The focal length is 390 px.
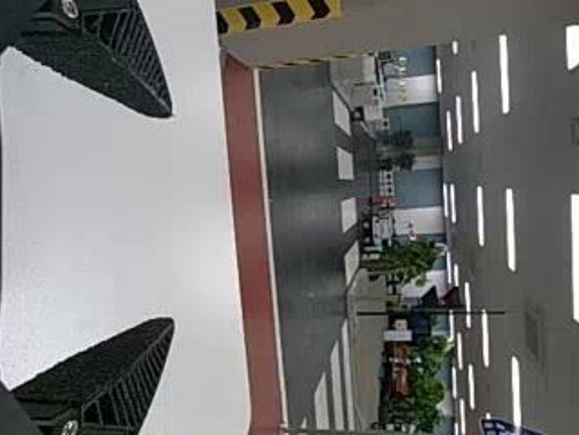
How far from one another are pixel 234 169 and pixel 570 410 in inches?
170.94

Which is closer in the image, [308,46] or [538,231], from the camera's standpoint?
[308,46]

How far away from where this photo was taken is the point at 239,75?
2.79 metres

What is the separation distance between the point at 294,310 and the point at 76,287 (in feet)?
11.19

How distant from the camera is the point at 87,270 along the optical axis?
34.2 cm

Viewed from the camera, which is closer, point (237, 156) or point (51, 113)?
point (51, 113)

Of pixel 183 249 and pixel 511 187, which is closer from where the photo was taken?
pixel 183 249

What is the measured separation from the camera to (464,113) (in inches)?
316.74

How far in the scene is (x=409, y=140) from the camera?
29.508 feet

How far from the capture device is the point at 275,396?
10.009ft

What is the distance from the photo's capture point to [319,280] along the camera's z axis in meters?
4.69

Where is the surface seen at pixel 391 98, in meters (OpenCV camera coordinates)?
(2.394, -2.769, 8.967)

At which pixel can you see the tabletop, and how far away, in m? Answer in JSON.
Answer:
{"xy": [111, 218], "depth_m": 0.369}

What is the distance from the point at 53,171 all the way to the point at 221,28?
214.8 centimetres

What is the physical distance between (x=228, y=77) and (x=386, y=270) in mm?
6757

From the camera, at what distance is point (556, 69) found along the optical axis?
3801 millimetres

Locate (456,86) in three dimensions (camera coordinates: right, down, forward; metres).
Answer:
(3.651, -2.865, 8.210)

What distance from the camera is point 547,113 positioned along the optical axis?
412.5 centimetres
